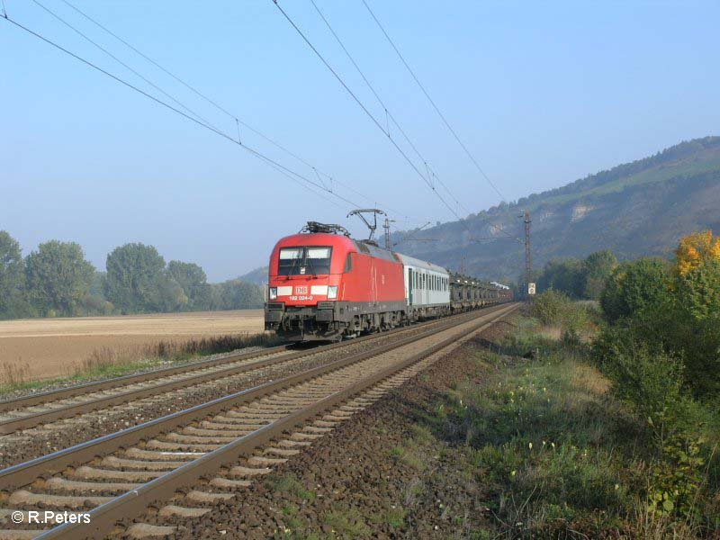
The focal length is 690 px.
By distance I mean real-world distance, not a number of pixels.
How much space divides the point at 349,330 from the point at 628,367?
605 inches

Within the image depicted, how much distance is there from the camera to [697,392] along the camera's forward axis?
11086 millimetres

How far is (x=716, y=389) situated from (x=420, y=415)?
4.81 meters

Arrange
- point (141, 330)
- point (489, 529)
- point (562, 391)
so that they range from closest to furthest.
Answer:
point (489, 529) → point (562, 391) → point (141, 330)

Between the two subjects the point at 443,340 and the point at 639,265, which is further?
the point at 639,265

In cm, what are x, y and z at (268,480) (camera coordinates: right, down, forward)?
(-83, 190, 629)

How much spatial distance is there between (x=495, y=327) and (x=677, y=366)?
2259 cm

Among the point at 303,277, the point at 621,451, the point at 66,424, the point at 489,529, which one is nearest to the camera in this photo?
the point at 489,529

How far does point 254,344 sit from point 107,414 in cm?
1555

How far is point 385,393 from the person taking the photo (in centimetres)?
1183

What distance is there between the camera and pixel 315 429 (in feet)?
29.2

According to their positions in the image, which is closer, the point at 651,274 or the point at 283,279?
the point at 283,279

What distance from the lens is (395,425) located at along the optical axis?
29.6ft

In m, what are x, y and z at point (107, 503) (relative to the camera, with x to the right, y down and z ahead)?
(-1.91, 1.77, 5.25)

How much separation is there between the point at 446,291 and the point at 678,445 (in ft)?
137

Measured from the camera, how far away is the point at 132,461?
7.20m

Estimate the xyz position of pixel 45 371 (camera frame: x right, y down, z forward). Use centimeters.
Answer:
(-1119, 360, 2469)

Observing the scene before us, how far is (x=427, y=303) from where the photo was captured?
3938cm

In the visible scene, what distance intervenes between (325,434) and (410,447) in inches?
45.7

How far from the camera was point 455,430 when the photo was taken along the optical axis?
876 centimetres

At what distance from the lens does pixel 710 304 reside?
19.5 m

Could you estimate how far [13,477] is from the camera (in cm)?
626

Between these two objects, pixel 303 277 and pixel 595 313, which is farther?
pixel 595 313
